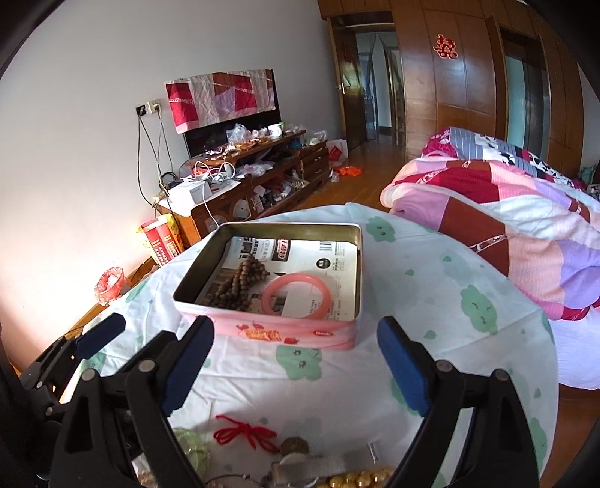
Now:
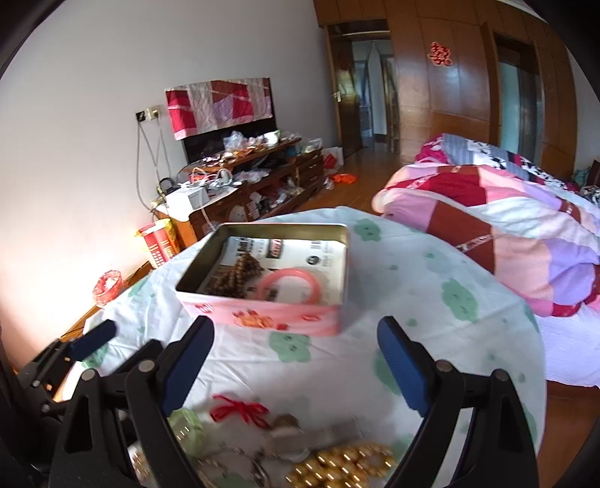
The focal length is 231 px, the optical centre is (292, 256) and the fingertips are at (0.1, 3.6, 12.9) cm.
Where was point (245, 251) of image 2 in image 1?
[248, 253]
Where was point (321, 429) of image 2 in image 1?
[334, 454]
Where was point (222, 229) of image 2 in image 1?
[224, 229]
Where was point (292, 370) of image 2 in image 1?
[301, 388]
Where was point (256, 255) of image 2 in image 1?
[261, 257]
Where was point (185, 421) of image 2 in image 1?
[187, 443]
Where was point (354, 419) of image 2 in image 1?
[369, 445]
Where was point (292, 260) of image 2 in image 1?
[300, 263]
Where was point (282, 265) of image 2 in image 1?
[289, 268]
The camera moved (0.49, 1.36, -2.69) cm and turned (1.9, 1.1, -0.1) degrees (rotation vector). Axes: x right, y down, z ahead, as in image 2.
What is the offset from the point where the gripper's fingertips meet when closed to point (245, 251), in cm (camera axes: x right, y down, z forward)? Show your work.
Same point in image 1: (248, 253)
Lens distortion: too large to triangulate
Estimated depth ≈ 35.7 cm
Right of the camera ≈ -7.4 cm
Down from the camera ≈ -0.7 cm
Offset = (right, down, depth) - fingertips = (-7.4, -0.7, 35.7) - (0.1, 3.6, 12.9) = (-7.5, -4.3, 22.8) cm
Is that point where the fingertips would close? no
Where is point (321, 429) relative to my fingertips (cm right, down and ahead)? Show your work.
Same point in image 1: (334, 454)
Lens distortion: too large to triangulate
Estimated depth ≈ 13.3 cm
Right of the camera ≈ 2.2 cm
Down from the camera ≈ 12.7 cm
Offset = (right, down, depth) - fingertips = (2.2, 12.7, 13.3) - (0.1, 3.6, 12.9) = (2.1, 9.1, 0.4) cm
Is that point where the fingertips would close? no
